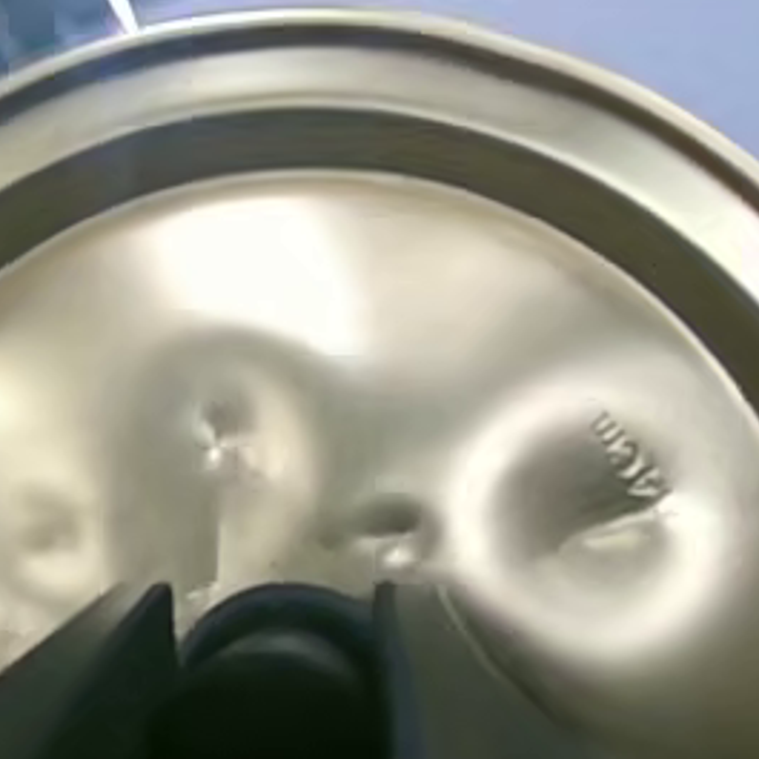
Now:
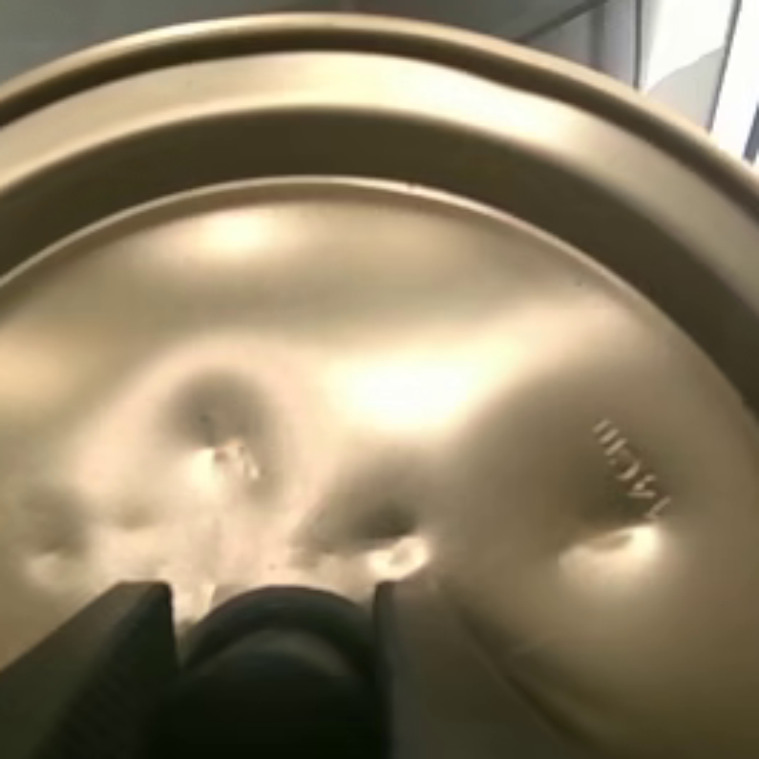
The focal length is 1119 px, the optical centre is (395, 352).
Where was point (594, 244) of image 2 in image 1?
moved
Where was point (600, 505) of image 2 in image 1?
moved
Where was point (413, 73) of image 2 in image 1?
moved
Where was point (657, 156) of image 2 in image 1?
moved
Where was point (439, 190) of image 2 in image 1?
moved
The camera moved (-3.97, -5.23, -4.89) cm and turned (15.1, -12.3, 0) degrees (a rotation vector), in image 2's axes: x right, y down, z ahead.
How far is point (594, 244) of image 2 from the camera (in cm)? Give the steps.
In image 1: it moved, so can't triangulate
Depth ~ 14.1 cm
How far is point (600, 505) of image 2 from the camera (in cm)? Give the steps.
In image 1: it moved, so can't triangulate
Depth ~ 13.8 cm
